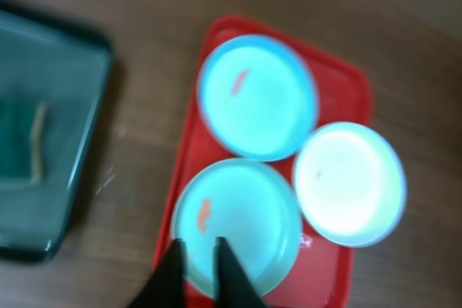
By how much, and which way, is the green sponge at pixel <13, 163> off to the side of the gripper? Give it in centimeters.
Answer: 19.5cm left
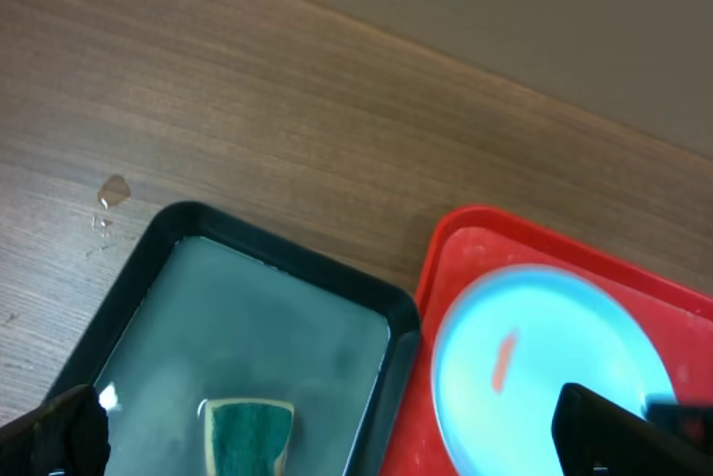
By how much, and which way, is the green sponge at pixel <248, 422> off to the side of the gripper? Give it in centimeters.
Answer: 4.8cm left
